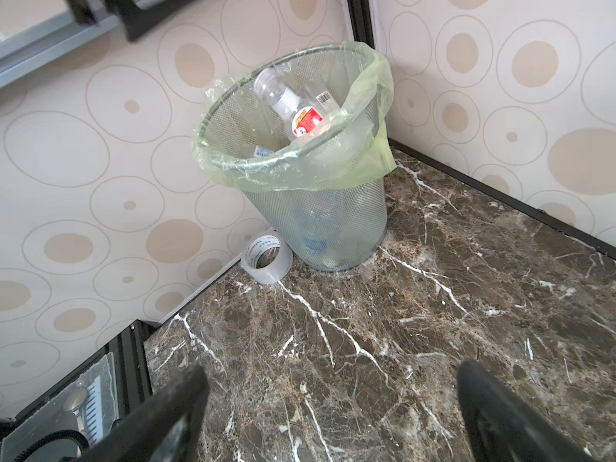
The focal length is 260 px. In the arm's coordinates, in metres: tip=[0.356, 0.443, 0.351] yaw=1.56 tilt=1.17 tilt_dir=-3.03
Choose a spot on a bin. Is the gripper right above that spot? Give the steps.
Bin: at (323, 216)
Where the gripper would land: (399, 433)
Offset right in the image: about -0.057 m
Offset up in the image: about 0.229 m
Image right, in the arm's axes = (cos(yaw), sin(yaw)) = (cos(1.56), sin(1.56)) = (0.011, 1.000)
Image up, in the arm's axes = (-sin(yaw), cos(yaw)) = (-1.000, 0.011)
Move = offset right * image right + offset up * image up = -0.057 * (0.011, 1.000) + 0.229 * (-1.000, 0.011) = (-0.230, -0.054) m
Target = tip + move = (0.356, 0.443) + (-0.230, -0.054) = (0.126, 0.389) m
Distance to move = sqrt((-0.230)^2 + (-0.054)^2) = 0.236 m
Lined up (within 0.02 m)? 0.236 >= 0.02, so no
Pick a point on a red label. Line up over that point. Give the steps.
Red label: at (303, 116)
Where the gripper would land: (399, 433)
Offset right in the image: about -0.061 m
Offset up in the image: about 0.330 m
Image right, in the arm's axes = (cos(yaw), sin(yaw)) = (cos(1.56), sin(1.56)) = (0.011, 1.000)
Image up, in the arm's axes = (-sin(yaw), cos(yaw)) = (-1.000, 0.011)
Move = offset right * image right + offset up * image up = -0.061 * (0.011, 1.000) + 0.330 * (-1.000, 0.011) = (-0.331, -0.057) m
Target = tip + move = (0.356, 0.443) + (-0.331, -0.057) = (0.025, 0.386) m
Distance to move = sqrt((-0.331)^2 + (-0.057)^2) = 0.336 m
Lined up to begin with (within 0.02 m)? 0.336 >= 0.02, so no
